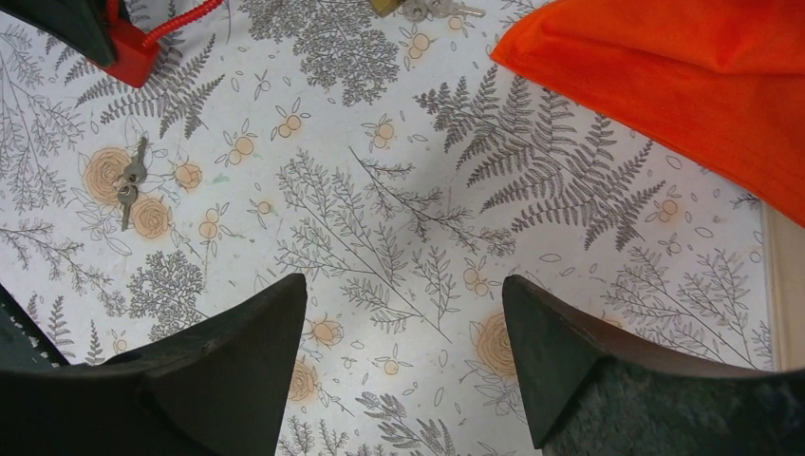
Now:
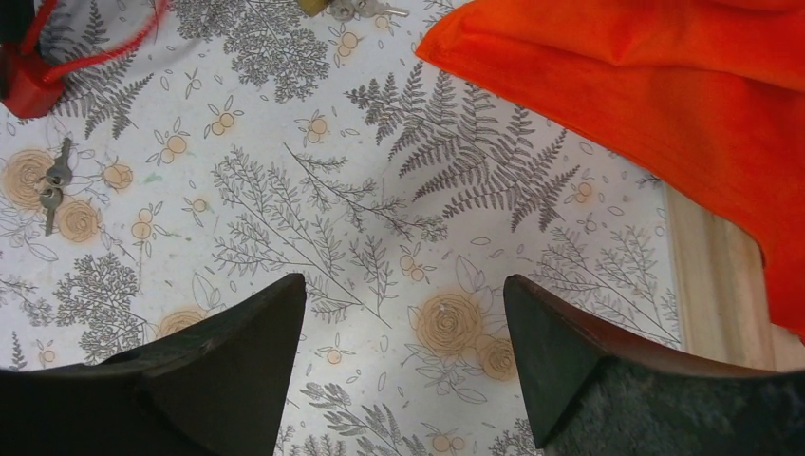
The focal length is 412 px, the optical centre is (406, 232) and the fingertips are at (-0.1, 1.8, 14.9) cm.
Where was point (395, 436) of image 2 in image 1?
[450, 453]
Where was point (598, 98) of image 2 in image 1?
[693, 108]
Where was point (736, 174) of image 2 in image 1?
out of view
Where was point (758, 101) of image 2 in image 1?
out of view
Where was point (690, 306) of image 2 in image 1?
[789, 344]
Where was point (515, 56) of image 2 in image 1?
[600, 61]
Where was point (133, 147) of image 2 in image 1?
[203, 147]
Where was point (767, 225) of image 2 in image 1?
out of view
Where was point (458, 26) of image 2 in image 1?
[539, 27]
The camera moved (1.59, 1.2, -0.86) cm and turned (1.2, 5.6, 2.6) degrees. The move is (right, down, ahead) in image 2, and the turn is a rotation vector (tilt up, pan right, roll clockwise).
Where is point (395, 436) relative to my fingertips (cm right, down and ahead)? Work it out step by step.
Same point in image 1: (450, 453)
Lens distortion: small
With the camera's turn undone = (450, 453) rotated by (-1.2, -5.6, -2.6) degrees = (420, 461)
Parallax in x = 420 − 395 = 25 px
Pixels from centre = 420 − 406 = 14 px
Depth = (focal length × move right − pixels from centre × move ahead) / parallax = (412 × 1.59 − 14 × (-0.86)) / 25 = (655.08 − (-12.04)) / 25 = 667.12 / 25 = 26.7 cm
Right of the camera = (x − centre x) × depth / focal length = (395 − 406) × 26.7 / 412 = -0.7 cm
Down from the camera = (y − centre y) × depth / focal length = (436 − 232) × 26.7 / 412 = 13.2 cm
From the fingertips = (right, down, depth) − fingertips = (-0.7, 13.2, 26.7) − (-0.1, 1.8, 14.9) = (-0.6, 11.4, 11.8) cm
Between the fingers? no
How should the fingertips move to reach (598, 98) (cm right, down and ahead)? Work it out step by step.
Same point in image 1: (693, 108)
Lens distortion: small
With the camera's turn undone = (693, 108) rotated by (-1.2, -5.6, -2.6) degrees = (630, 113)
Parallax in x = 630 − 598 = 32 px
Pixels from centre = 630 − 406 = 224 px
Depth = (focal length × move right − pixels from centre × move ahead) / parallax = (412 × 1.59 − 224 × (-0.86)) / 32 = (655.08 − (-192.64)) / 32 = 847.72 / 32 = 26.5 cm
Right of the camera ≈ 12.5 cm
Down from the camera ≈ -8.7 cm
From the fingertips = (right, down, depth) − fingertips = (12.5, -8.7, 26.5) − (-0.1, 1.8, 14.9) = (12.6, -10.5, 11.6) cm
Between the fingers? no
